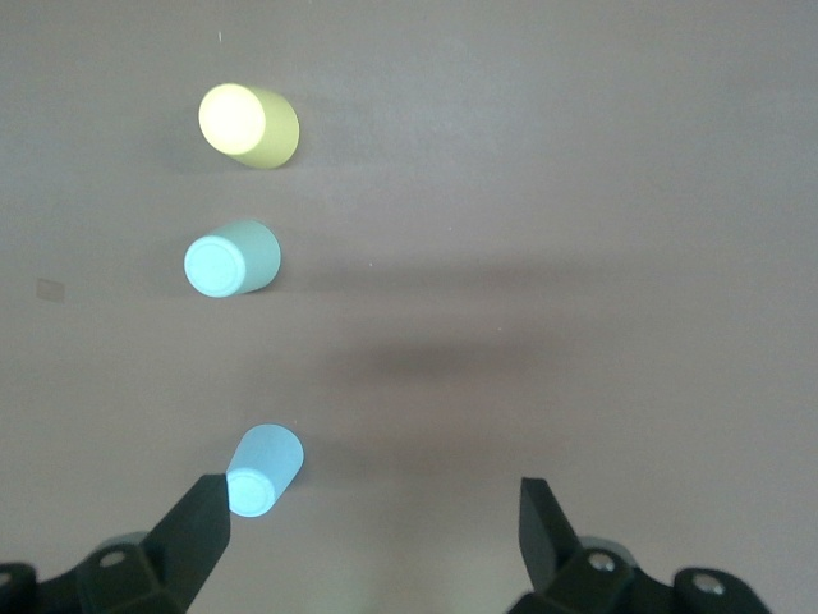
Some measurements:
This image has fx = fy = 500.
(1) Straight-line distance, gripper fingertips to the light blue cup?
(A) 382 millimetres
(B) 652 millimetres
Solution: A
